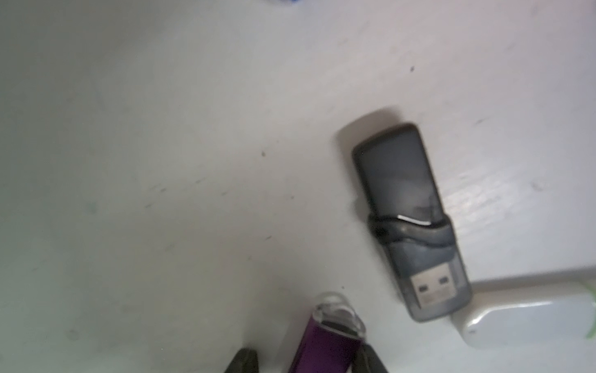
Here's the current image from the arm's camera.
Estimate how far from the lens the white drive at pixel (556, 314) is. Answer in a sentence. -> It's about 7.8 cm away.
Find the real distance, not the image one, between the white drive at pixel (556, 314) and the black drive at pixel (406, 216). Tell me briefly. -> About 5.9 cm apart.
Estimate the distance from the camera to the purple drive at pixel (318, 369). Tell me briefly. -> Close to 8.4 cm.
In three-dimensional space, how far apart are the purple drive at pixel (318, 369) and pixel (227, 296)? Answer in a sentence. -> The distance is about 3.6 cm.
